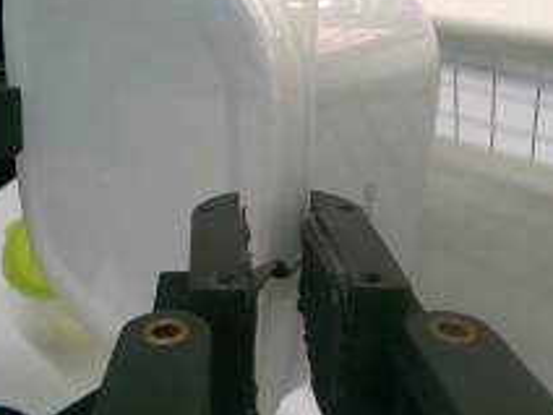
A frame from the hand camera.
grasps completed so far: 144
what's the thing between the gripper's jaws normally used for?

it's a plastic container, normally used for storing things like food.

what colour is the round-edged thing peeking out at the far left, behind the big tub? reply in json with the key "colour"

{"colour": "lime green"}

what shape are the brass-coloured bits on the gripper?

they're round, like little rings.

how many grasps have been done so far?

144 grasps have been completed so far.

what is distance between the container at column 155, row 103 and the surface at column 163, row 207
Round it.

3 centimetres

